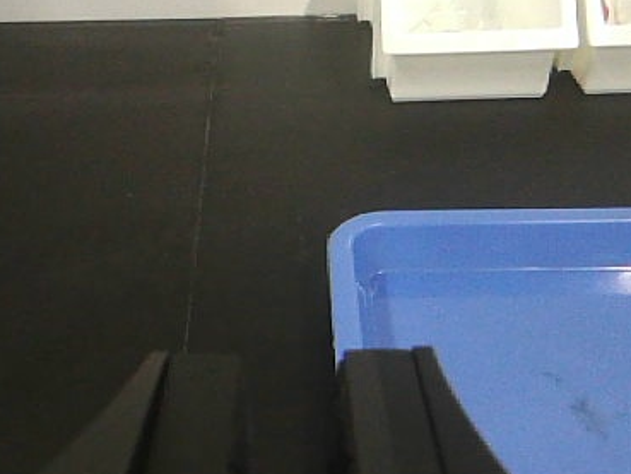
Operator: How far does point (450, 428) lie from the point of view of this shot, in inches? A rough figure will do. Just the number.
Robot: 4
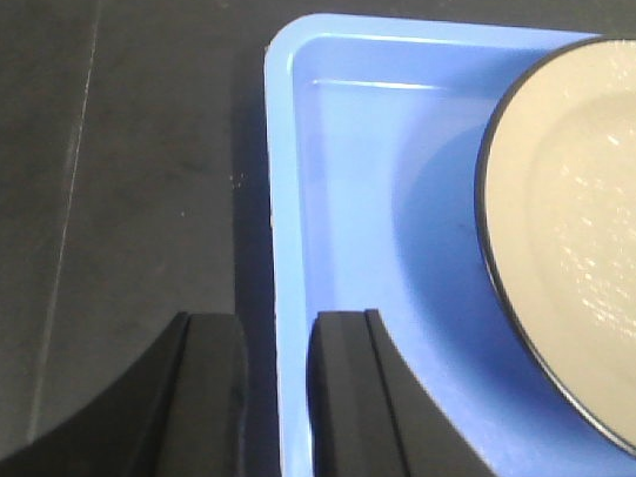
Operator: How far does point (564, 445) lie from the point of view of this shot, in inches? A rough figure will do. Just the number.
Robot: 12
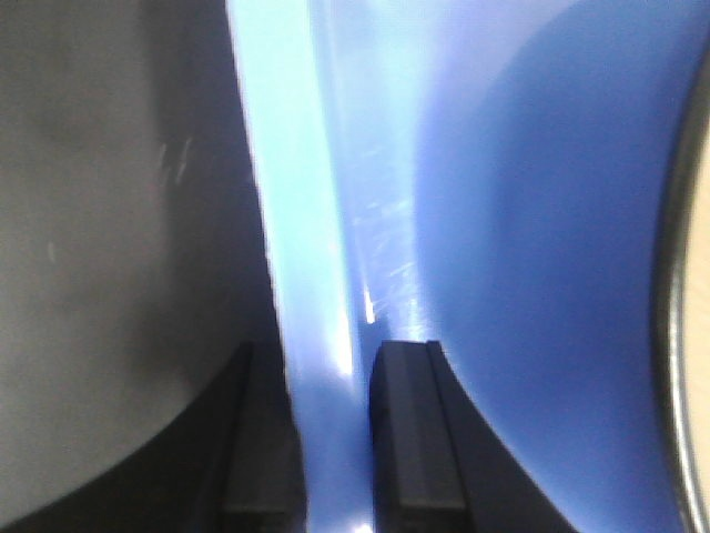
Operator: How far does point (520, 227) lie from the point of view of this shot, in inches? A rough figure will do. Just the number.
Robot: 6
